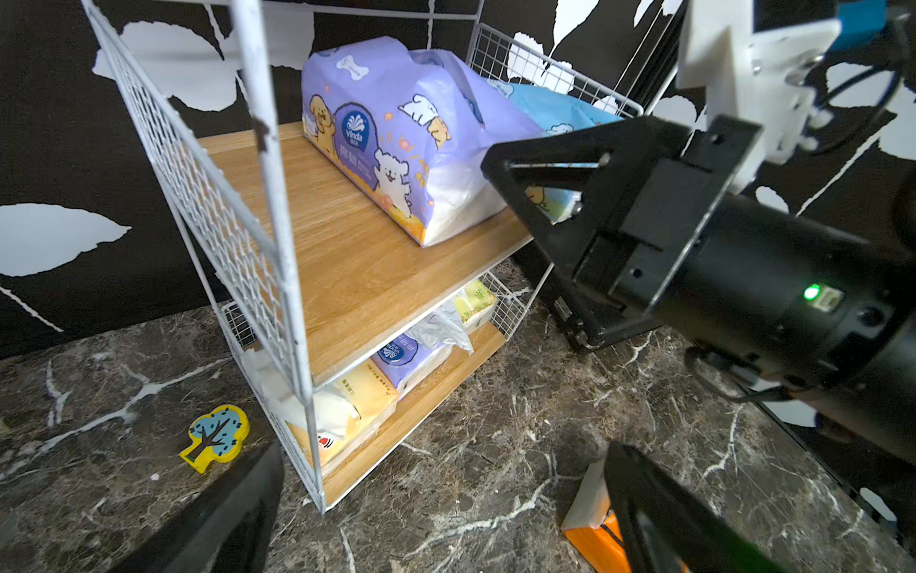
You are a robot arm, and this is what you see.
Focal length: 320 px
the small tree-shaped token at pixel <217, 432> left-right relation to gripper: left
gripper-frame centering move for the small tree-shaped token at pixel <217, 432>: left: 22.5 centimetres and down: 17.8 centimetres
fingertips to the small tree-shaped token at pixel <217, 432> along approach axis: 15.3 centimetres
